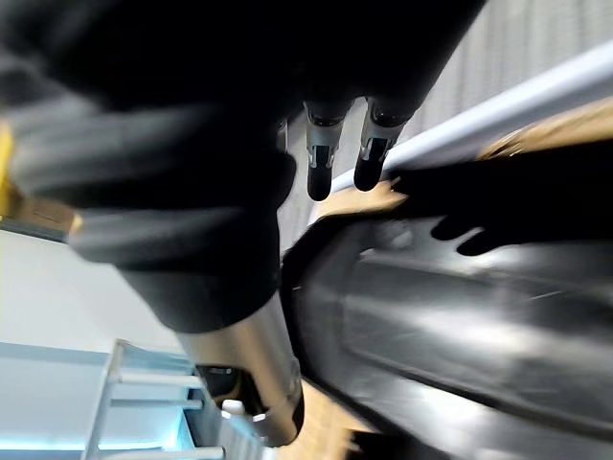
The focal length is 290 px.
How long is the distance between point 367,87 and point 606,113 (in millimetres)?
120

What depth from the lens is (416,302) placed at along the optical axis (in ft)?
0.644

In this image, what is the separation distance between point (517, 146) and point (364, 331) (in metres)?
0.146

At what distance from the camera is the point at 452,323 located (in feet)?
0.576

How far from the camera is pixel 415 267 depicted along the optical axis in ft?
0.671

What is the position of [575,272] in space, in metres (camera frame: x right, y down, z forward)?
(0.134, 0.016, 0.139)

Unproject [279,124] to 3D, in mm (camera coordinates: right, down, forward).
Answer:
(-4, -25, 62)

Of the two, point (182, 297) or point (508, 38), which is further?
point (508, 38)

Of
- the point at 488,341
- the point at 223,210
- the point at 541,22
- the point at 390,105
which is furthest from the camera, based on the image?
the point at 541,22

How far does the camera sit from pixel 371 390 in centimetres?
18.7

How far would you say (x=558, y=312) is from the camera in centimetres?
14.1

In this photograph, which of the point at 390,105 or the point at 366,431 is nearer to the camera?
the point at 390,105

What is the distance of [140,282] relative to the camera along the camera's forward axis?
0.067 metres

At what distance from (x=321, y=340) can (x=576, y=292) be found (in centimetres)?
15.5

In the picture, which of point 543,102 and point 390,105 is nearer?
point 390,105

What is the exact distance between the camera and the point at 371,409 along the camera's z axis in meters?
0.181

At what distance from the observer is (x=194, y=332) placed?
0.259ft

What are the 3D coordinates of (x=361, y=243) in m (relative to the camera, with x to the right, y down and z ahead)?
(0.050, 0.003, 0.227)

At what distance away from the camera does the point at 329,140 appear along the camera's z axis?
5.18 inches

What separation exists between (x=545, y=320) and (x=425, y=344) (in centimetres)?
6.3

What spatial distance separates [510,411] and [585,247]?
0.288 feet

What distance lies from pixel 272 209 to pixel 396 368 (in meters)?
0.165

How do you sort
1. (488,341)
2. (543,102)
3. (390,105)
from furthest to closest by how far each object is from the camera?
(488,341) → (543,102) → (390,105)
